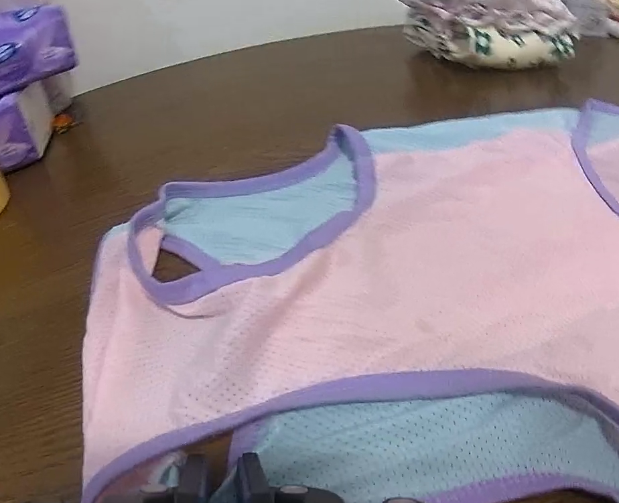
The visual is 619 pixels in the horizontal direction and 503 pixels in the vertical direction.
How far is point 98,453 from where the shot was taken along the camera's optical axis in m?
0.158

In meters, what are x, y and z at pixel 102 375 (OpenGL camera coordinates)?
(-0.085, -0.050, -0.187)

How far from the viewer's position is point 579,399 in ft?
0.552

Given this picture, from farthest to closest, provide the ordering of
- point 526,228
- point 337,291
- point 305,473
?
point 526,228 > point 337,291 > point 305,473

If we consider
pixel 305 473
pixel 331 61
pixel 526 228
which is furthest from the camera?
pixel 331 61

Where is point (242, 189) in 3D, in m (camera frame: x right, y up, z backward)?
(-0.040, 0.039, -0.303)

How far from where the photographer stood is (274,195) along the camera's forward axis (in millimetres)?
299

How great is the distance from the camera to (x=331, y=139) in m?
0.340

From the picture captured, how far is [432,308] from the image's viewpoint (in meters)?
0.213

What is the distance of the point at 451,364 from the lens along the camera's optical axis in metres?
0.187

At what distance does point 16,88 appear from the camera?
0.382 m

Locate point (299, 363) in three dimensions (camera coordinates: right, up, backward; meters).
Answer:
(-0.004, -0.043, -0.191)

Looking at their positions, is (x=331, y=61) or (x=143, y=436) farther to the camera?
(x=331, y=61)

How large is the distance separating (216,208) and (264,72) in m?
0.282

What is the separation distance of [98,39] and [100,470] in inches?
23.26

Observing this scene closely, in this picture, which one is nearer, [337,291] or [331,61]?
[337,291]

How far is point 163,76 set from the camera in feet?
1.851

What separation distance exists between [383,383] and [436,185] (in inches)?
5.88

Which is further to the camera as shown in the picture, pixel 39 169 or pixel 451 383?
pixel 39 169

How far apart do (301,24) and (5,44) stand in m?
0.402

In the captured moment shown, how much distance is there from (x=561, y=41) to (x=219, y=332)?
0.498 metres

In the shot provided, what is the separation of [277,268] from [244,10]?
1.668 feet

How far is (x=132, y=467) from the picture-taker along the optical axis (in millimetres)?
151
